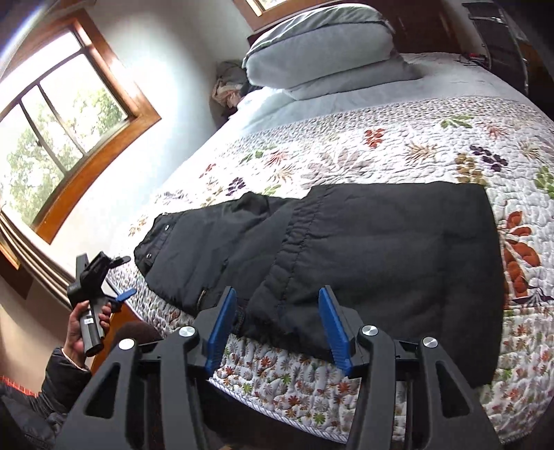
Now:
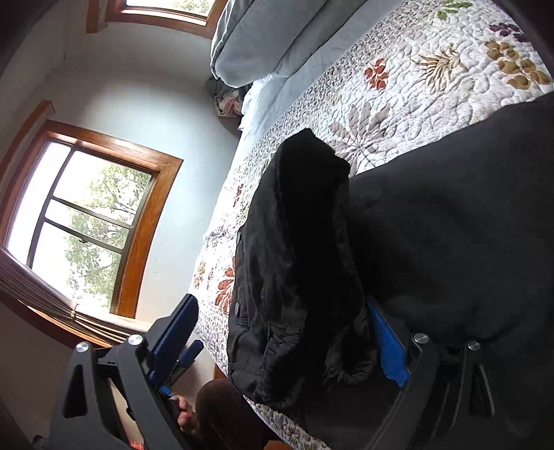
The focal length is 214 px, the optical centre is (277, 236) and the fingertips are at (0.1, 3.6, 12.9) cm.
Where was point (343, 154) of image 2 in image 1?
[326, 175]
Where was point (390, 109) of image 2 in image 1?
[373, 162]
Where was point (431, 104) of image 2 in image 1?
[402, 170]
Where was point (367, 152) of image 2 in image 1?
[345, 180]
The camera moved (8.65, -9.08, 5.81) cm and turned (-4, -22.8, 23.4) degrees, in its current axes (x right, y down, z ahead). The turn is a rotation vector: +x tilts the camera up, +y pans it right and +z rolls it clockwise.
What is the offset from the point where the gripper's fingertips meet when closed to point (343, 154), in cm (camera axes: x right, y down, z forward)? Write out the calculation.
In image 1: (326, 175)
Lens distortion: too large to triangulate
Estimated depth ≈ 28.6 cm
Right of the camera ≈ 9.8 cm
Down from the camera ≈ -11.9 cm
From the fingertips = (right, down, depth) - fingertips = (9.8, -11.9, 28.6) - (0.1, 3.6, 12.9) = (9.7, -15.5, 15.7) cm
Is that point where the fingertips would close? no
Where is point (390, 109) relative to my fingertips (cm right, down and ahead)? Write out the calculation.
In image 1: (373, 162)
Lens distortion: too large to triangulate
Estimated depth ≈ 21.0 cm
Right of the camera ≈ 14.6 cm
Down from the camera ≈ -16.3 cm
From the fingertips = (right, down, depth) - fingertips = (14.6, -16.3, 21.0) - (0.1, 3.6, 12.9) = (14.5, -19.9, 8.1) cm
Is that point where the fingertips would close? no
